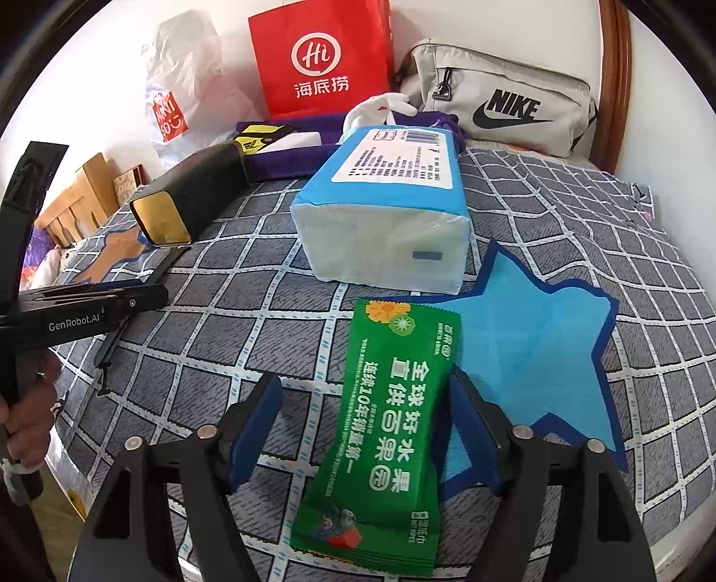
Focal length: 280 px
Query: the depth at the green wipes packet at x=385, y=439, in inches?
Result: 3.9 in.
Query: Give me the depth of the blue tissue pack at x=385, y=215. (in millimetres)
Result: 122 mm.
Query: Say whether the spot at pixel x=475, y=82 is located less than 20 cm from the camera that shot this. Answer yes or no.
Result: No.
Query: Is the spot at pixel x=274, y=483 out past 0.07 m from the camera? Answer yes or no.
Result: Yes.
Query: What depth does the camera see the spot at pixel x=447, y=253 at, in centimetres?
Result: 13.0 cm.
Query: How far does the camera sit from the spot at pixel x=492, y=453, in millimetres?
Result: 65 mm.
